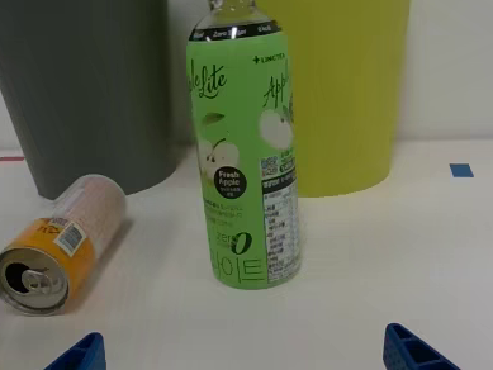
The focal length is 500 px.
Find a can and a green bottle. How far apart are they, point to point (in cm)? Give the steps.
Can: at (60, 245), depth ≈ 32.2 cm
Green bottle: at (246, 136), depth ≈ 29.0 cm
Gap across the image ≈ 13.8 cm
Depth gap = 32.2 - 29.0 = 3.2 cm
Total distance = √(gap across the image² + depth gap²) = √(13.8² + 3.2²) = 14.2 cm
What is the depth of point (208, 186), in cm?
31.5
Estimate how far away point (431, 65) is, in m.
0.563
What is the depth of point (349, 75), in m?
0.419
